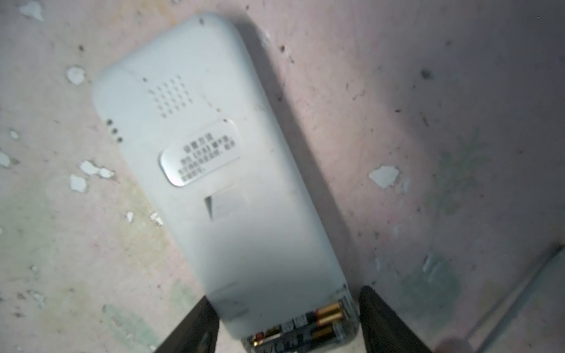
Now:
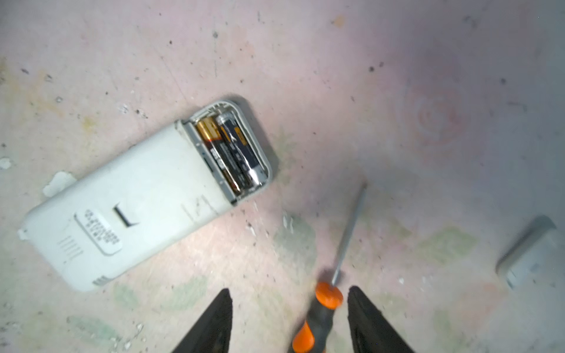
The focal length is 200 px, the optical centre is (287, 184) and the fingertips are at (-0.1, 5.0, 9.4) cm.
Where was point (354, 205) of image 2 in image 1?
[530, 271]
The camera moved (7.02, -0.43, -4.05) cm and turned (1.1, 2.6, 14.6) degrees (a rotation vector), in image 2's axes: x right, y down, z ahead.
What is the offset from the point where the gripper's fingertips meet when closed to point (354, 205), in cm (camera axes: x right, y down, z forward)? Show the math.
Same point in image 1: (530, 271)
Lens distortion: small
With the camera's turn undone = (530, 271) rotated by (-1.1, -2.6, -14.6) degrees = (523, 211)
Disparity in x = 523 − 354 = 169 px
Pixels from centre = 523 − 287 = 236 px
Depth = (focal length × move right − pixels from centre × move ahead) / disparity = (200 × 7.02 − 236 × (-4.05)) / 169 = (1404 − (-955.8)) / 169 = 2359.8 / 169 = 14.0 cm
Right of the camera ≈ 4.7 cm
Down from the camera ≈ 1.3 cm
From the fingertips = (right, down, depth) − fingertips = (4.7, 1.3, 14.0) − (-0.1, 5.0, 9.4) = (4.8, -3.7, 4.6) cm
Between the fingers? no
